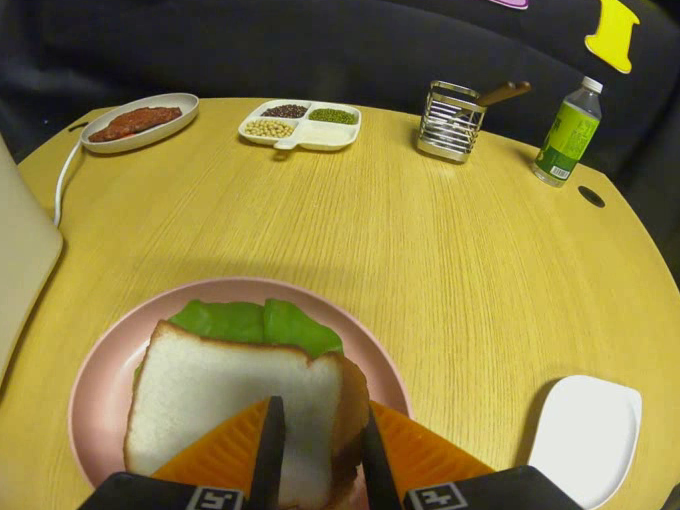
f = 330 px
- Pixel (293, 178) vs pixel (467, 439), which is nearer the lens?
= pixel (467, 439)
- Let me know the depth of pixel (217, 72). (in centimeters) Digits only.
= 50.5
- Which sits further from the lens, pixel (580, 188) or pixel (313, 180)?
= pixel (580, 188)
- Pixel (99, 449) is how far from the camera in centimeters? Digits only.
= 11.6
- How far away does pixel (440, 120) sit from the point where this was shot in centimeters? Digits only.
= 37.6
